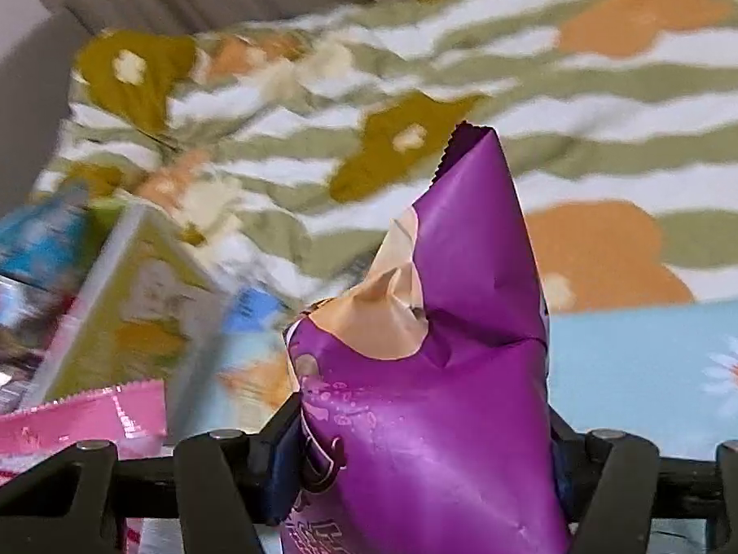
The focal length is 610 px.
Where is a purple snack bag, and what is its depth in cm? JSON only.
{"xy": [423, 371], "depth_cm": 11.1}
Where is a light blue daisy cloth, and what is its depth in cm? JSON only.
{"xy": [694, 378], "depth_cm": 28.0}
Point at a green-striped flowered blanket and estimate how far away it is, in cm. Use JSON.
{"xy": [667, 83], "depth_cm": 71.0}
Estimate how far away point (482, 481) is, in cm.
9.8
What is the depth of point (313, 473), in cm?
11.0
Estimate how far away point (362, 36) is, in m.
1.119
